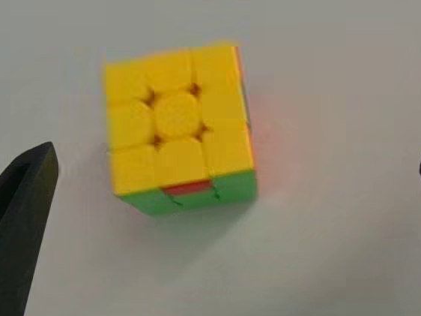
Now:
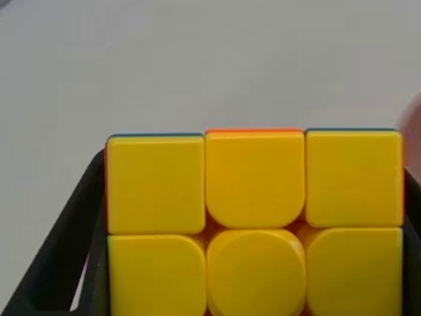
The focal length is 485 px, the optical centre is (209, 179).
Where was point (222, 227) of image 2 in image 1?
moved
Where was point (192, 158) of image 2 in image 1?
moved
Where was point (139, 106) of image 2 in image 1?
out of view
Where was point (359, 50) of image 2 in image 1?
out of view
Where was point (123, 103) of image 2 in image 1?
out of view
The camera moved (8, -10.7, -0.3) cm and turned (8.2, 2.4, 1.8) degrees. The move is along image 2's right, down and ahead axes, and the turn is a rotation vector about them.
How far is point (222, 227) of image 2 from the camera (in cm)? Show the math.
Same point in image 1: it moved, so can't triangulate
Depth by eye ≈ 10.1 cm
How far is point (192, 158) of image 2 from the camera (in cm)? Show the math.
Same point in image 1: it moved, so can't triangulate
Depth by eye ≈ 9.8 cm
